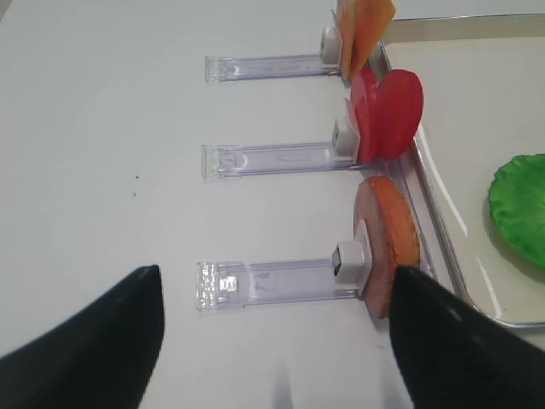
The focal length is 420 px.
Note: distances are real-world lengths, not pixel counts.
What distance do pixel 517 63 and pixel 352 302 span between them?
13.65 inches

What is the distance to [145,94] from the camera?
463 millimetres

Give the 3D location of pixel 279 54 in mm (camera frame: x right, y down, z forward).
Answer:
(7, -156, 499)

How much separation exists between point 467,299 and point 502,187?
10.3cm

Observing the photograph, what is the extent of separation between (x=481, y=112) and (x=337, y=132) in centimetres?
16.8

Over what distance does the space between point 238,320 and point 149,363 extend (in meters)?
0.21

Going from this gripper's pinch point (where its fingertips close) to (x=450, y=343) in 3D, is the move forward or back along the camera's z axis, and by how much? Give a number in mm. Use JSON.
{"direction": "back", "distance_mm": 37}

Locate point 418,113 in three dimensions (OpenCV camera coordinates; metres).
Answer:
(0.117, -0.058, 0.338)

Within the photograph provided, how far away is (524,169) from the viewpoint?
366 mm

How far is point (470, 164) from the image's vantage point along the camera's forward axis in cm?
39.5

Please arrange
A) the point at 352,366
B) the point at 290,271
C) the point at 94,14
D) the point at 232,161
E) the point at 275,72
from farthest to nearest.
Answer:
the point at 94,14 → the point at 275,72 → the point at 232,161 → the point at 290,271 → the point at 352,366

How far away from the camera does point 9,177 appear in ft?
1.30

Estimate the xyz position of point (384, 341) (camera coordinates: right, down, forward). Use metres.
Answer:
(0.080, 0.112, 0.304)

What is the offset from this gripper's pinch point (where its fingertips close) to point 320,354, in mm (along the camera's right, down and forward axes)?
(32, 92, 178)

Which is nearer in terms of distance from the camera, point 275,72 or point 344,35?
point 344,35

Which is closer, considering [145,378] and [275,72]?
[145,378]

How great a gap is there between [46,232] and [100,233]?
4.6 centimetres

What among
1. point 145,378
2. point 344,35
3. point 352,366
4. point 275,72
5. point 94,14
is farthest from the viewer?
point 94,14

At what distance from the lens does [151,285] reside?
108mm

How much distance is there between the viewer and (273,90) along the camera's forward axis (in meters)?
0.46

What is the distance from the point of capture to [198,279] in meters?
0.33

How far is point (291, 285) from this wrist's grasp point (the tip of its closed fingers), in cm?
21.4

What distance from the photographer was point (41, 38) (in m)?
0.53

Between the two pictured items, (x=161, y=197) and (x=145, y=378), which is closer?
(x=145, y=378)

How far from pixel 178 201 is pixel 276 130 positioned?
0.406 feet

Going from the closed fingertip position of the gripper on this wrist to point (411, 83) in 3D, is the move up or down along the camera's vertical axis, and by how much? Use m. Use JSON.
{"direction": "up", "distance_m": 0.113}

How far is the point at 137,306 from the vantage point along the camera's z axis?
0.10 metres
